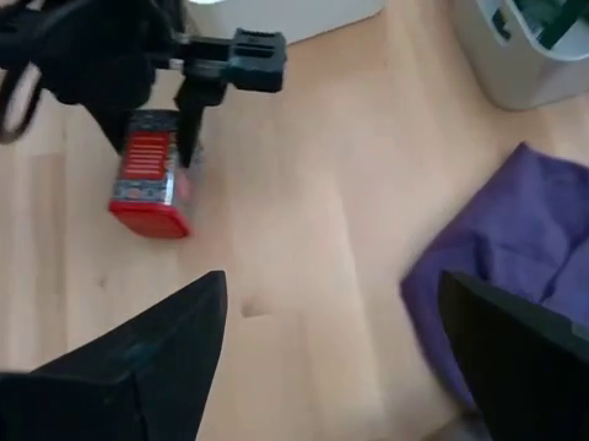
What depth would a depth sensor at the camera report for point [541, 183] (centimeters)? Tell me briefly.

Looks like 31.5 centimetres.

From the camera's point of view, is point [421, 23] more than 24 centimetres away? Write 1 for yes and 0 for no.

1

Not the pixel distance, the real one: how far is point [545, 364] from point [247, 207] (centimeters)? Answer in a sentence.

I'd say 28.7 centimetres.

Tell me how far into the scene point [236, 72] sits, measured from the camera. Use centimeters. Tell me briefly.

Maybe 22.3 centimetres.

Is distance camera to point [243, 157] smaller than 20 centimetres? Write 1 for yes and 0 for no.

0

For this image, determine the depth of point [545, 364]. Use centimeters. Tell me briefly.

Close to 6.6 centimetres.

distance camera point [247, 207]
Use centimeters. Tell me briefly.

33.9 centimetres, roughly.

